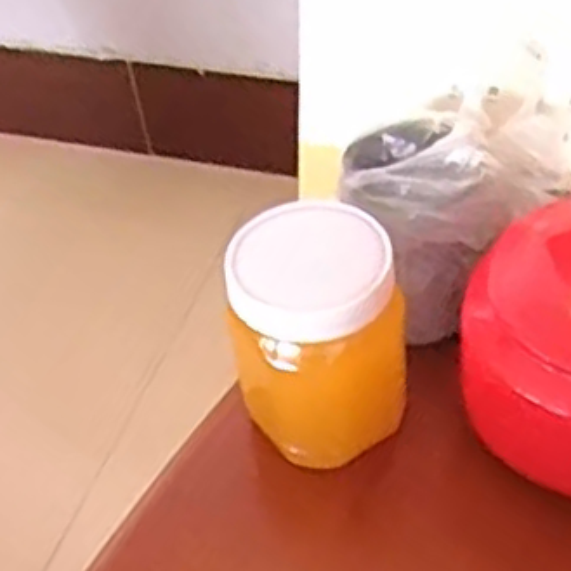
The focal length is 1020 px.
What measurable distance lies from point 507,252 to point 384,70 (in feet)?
0.469

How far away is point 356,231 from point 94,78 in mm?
959

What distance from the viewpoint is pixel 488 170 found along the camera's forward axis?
46.3 cm

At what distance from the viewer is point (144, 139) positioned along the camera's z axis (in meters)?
1.349

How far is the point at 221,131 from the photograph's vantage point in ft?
4.257

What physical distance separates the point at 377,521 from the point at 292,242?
134 mm

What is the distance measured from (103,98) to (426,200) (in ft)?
3.138

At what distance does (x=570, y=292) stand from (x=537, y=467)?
9.0 cm

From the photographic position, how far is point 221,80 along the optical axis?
4.104 ft

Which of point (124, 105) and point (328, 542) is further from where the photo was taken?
point (124, 105)

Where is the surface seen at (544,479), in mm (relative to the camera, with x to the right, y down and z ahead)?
(116, 87, 457)

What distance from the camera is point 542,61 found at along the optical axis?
50.8 centimetres

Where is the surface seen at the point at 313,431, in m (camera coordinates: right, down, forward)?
(0.013, 0.066, 0.465)

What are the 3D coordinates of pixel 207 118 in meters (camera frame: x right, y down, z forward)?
(-0.099, -0.211, 1.292)

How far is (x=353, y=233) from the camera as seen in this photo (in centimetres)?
43.5

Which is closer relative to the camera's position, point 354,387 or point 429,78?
point 354,387

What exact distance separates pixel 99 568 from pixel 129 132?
0.962m

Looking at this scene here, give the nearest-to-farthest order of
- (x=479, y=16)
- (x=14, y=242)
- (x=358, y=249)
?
1. (x=358, y=249)
2. (x=479, y=16)
3. (x=14, y=242)

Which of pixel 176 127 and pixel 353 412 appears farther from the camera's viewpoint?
pixel 176 127

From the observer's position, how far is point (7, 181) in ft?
4.387

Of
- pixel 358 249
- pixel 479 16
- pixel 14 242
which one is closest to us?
pixel 358 249

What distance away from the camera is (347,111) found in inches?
21.95

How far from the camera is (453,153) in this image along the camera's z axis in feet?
1.550
